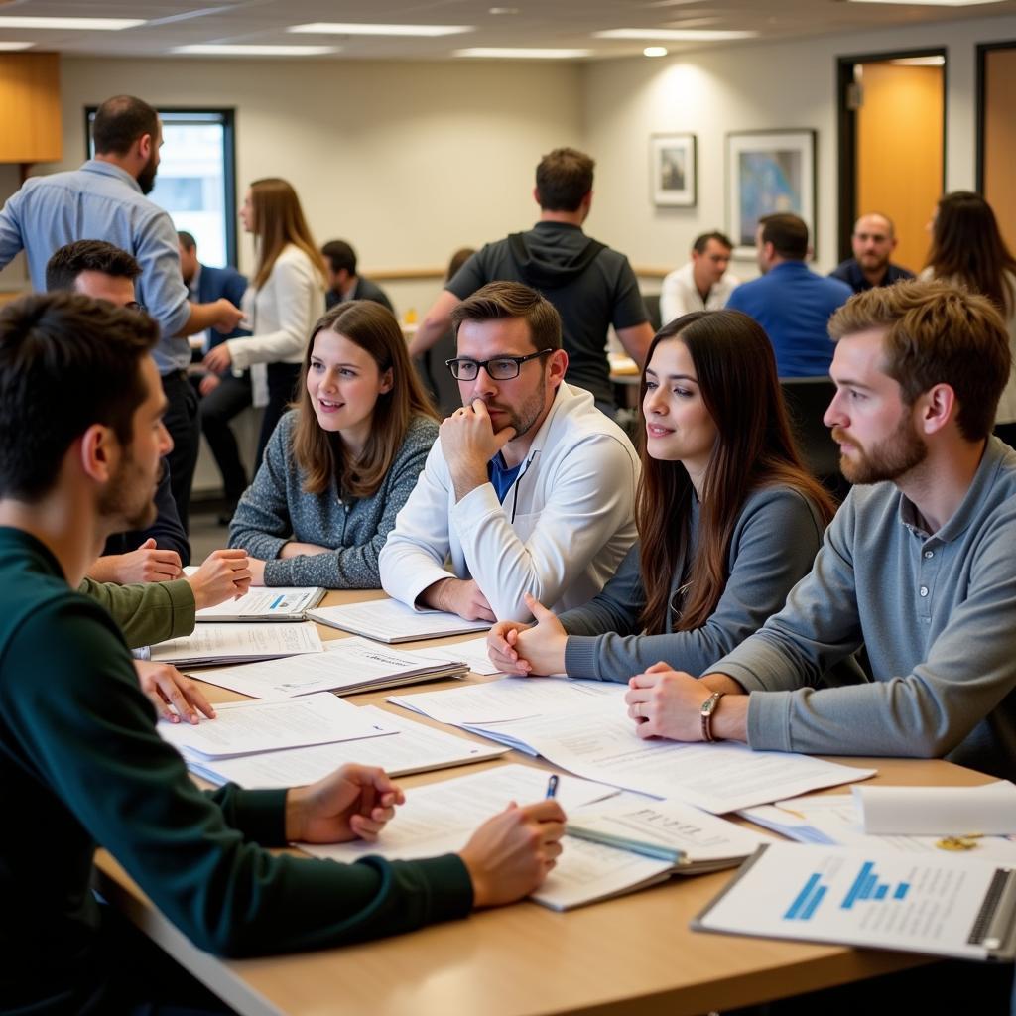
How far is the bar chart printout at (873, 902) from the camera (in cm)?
148.3
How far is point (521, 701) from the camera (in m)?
2.215
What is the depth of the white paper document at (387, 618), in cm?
274.2
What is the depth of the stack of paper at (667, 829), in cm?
165.0
